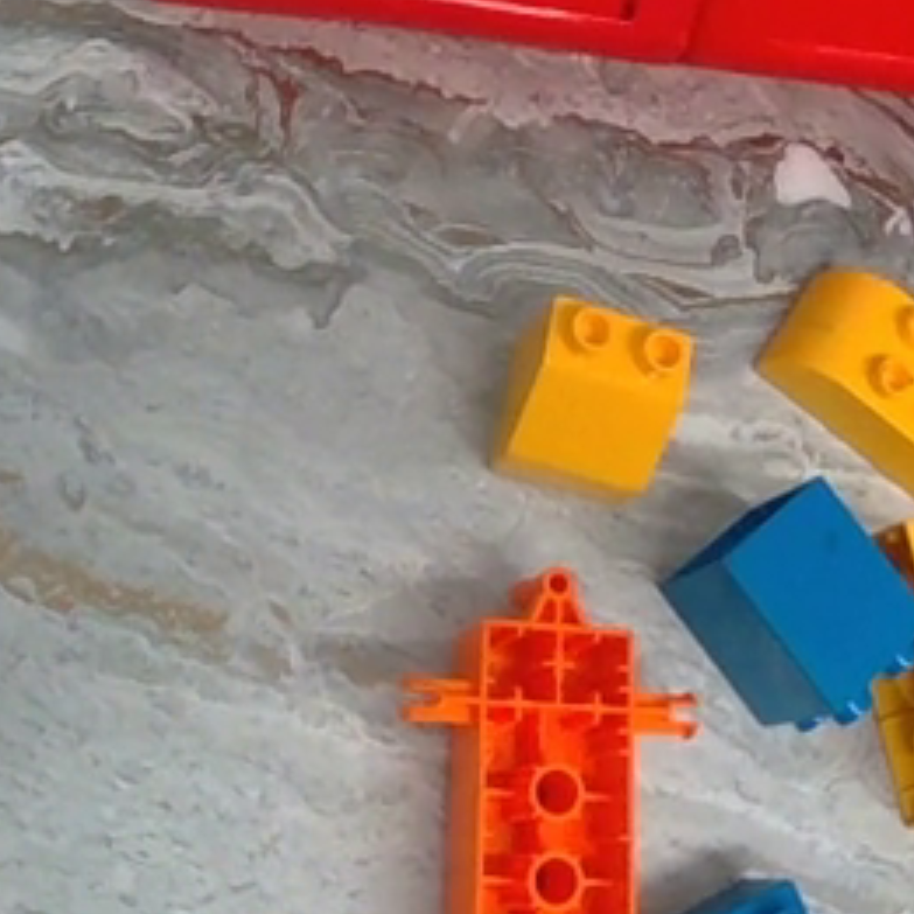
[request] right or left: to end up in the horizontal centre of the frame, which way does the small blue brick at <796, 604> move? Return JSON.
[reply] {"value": "left"}
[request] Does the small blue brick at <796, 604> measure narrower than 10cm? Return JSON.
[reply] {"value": true}
